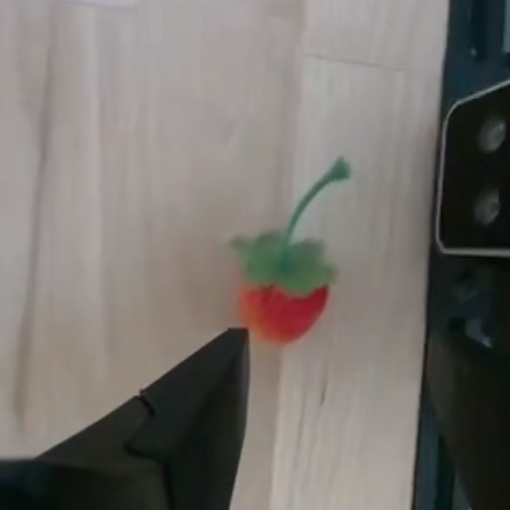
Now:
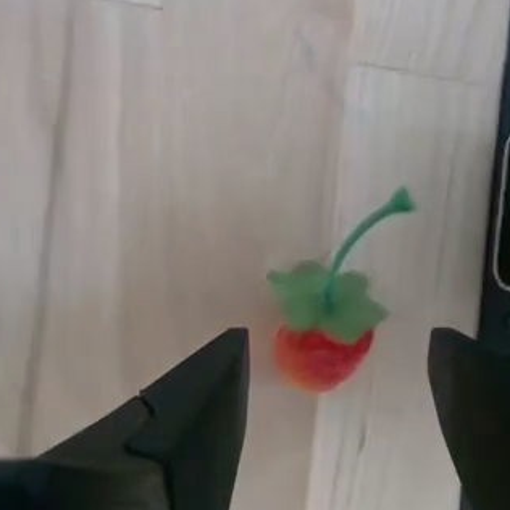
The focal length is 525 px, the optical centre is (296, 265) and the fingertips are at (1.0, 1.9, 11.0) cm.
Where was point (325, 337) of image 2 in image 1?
[282, 292]
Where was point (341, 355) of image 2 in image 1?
[299, 310]
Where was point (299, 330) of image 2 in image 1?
[259, 286]
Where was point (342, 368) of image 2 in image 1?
[301, 322]
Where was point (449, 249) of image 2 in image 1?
[397, 222]
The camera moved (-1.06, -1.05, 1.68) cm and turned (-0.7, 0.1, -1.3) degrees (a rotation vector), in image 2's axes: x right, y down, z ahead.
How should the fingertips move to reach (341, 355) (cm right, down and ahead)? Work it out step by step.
Same point in image 1: (299, 310)
Lens distortion: small
With the camera's turn undone = (299, 310) rotated by (0.7, -0.1, 1.3) degrees = (297, 304)
Disparity in y = 304 - 355 = -51 px
Pixels from centre = 304 - 265 = 39 px
Depth = (focal length · move down - pixels from centre · move ahead) / disparity = (525 · (-1.05) - 39 · 1.68) / (-51) = (-551.25 - 65.52) / (-51) = -616.77 / (-51) = 12.1 cm
Right of the camera = (x - centre x) · depth / focal length = (341 - 296) · 12.1 / 525 = 1.0 cm
Down from the camera = (y - centre y) · depth / focal length = (355 - 265) · 12.1 / 525 = 2.1 cm
From the fingertips = (right, down, depth) - fingertips = (1.0, 2.1, 12.1) - (1.0, 1.9, 11.0) = (0.0, 0.2, 1.1) cm
Between the fingers? maybe
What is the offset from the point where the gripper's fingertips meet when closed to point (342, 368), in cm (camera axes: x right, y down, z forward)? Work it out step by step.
Same point in image 1: (301, 322)
Lens distortion: small
With the camera's turn undone = (301, 322) rotated by (0.7, -0.1, 1.3) degrees = (299, 316)
Disparity in y = 316 - 368 = -52 px
Pixels from centre = 316 - 265 = 51 px
Depth = (focal length · move down - pixels from centre · move ahead) / disparity = (525 · (-1.05) - 51 · 1.68) / (-52) = (-551.25 - 85.68) / (-52) = -636.93 / (-52) = 12.2 cm
Right of the camera = (x - centre x) · depth / focal length = (342 - 296) · 12.2 / 525 = 1.1 cm
Down from the camera = (y - centre y) · depth / focal length = (368 - 265) · 12.2 / 525 = 2.4 cm
From the fingertips = (right, down, depth) - fingertips = (1.1, 2.4, 12.2) - (1.0, 1.9, 11.0) = (0.1, 0.5, 1.2) cm
Between the fingers? maybe
